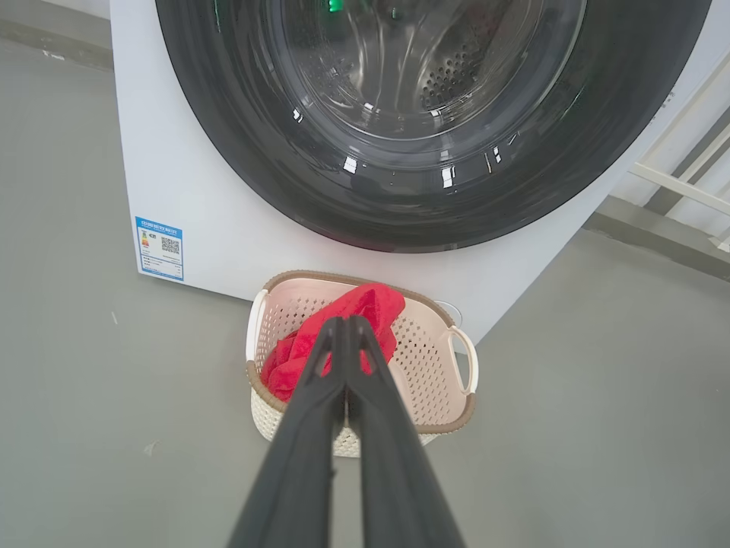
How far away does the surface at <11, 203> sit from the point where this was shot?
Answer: Estimated at 22.4 inches.
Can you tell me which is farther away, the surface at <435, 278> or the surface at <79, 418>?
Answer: My answer is the surface at <435, 278>.
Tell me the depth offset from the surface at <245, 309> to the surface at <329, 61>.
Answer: Estimated -6.8 inches.
